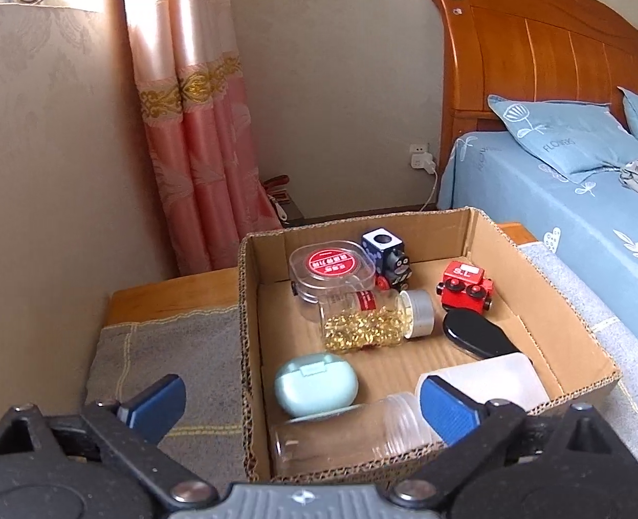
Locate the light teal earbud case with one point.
(315, 390)

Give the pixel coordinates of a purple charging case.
I don't see the purple charging case anywhere in the frame.

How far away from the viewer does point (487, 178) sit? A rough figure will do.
roughly 1073 millimetres

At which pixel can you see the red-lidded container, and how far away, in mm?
(331, 267), 341 millimetres

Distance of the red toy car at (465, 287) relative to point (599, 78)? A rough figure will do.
roughly 1624 millimetres

